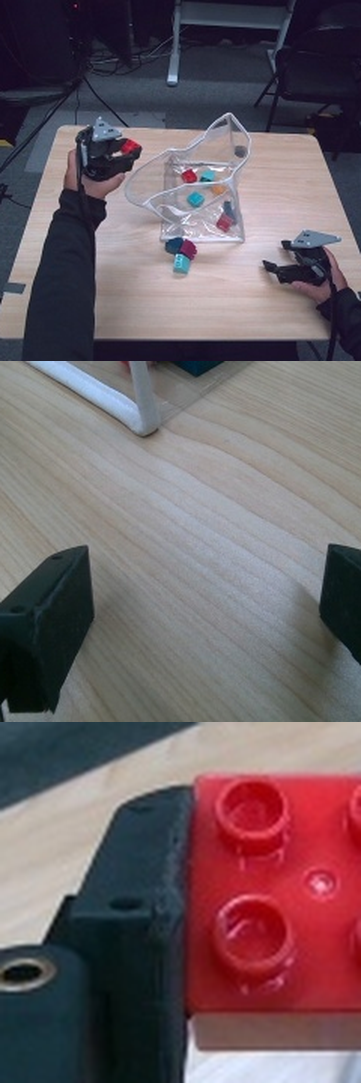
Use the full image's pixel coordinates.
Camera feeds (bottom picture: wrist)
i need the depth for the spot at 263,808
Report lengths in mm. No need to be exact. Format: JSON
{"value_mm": 117}

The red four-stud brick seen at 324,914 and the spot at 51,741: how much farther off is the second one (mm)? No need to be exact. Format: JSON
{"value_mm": 1453}

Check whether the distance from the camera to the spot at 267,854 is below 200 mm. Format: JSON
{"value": true}

